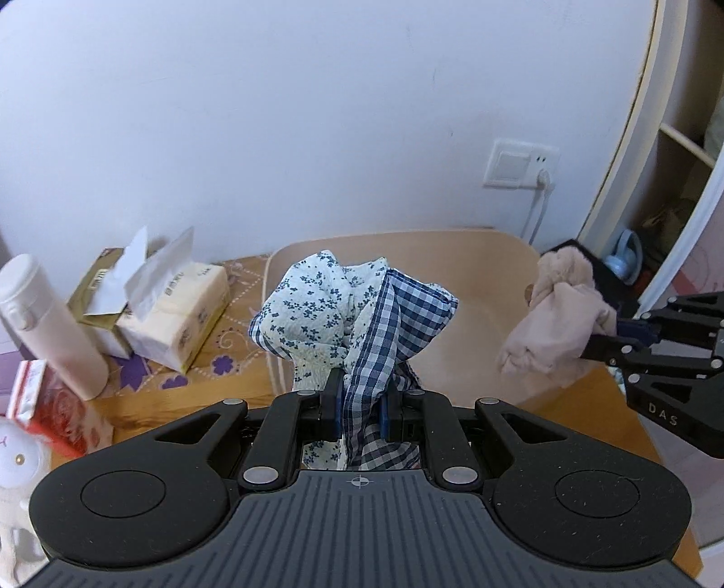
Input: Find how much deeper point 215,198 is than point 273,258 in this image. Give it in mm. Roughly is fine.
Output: 71
